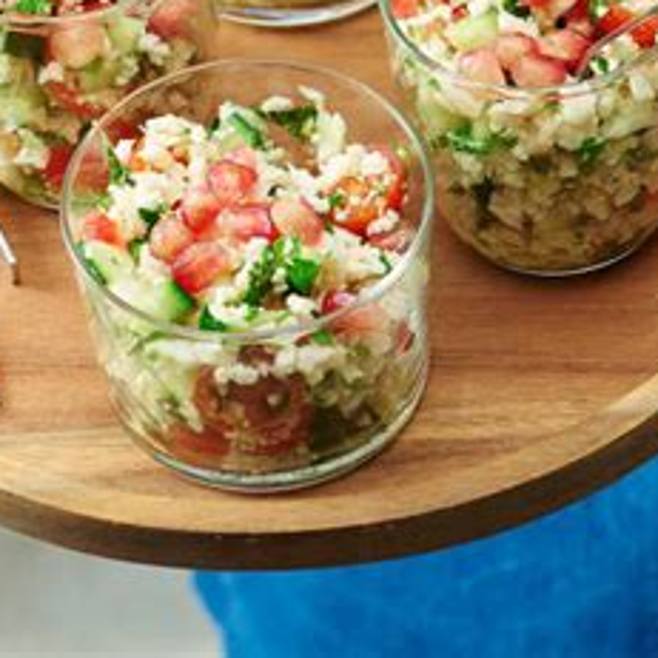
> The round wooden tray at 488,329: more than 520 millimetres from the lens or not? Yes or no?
yes
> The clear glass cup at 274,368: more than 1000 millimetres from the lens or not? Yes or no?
no
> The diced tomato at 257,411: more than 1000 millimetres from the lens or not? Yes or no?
no
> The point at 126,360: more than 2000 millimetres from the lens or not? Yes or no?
no
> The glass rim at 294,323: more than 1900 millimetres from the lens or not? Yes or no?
no
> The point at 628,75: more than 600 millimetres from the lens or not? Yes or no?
yes
